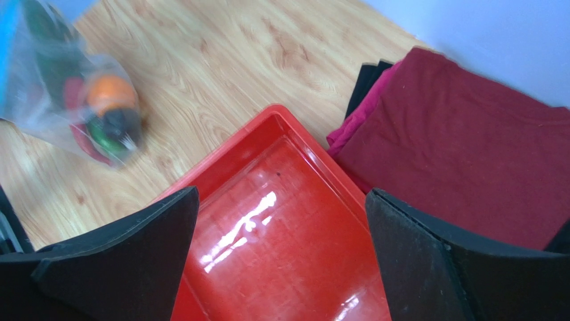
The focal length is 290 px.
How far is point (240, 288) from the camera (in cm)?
41.2
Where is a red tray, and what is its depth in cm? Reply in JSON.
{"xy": [282, 265], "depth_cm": 40.8}
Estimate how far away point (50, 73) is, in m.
0.40
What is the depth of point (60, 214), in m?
0.51
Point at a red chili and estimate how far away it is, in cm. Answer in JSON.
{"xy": [74, 83], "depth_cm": 43.0}
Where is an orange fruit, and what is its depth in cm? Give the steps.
Location: (111, 94)
Opposite edges: (86, 99), (132, 87)
Size in the image = √((132 - 86)² + (99 - 87)²) = 48 px
Real size ≈ 7.2 cm
Depth = focal length × real size / size in the image = 290 × 7.2 / 48 = 43.5 cm
